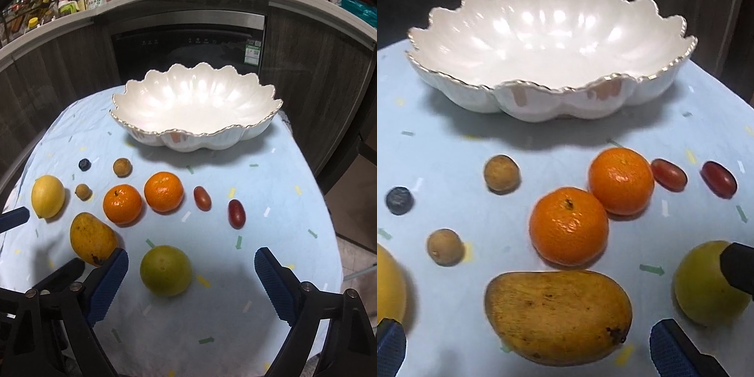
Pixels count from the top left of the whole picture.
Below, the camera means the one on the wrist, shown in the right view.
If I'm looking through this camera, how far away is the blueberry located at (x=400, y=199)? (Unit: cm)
21.6

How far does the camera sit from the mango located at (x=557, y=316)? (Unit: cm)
14.2

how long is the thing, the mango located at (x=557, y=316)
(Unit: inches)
2.8

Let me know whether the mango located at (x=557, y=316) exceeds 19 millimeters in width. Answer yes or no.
yes

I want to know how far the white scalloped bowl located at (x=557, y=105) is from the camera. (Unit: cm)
20.9

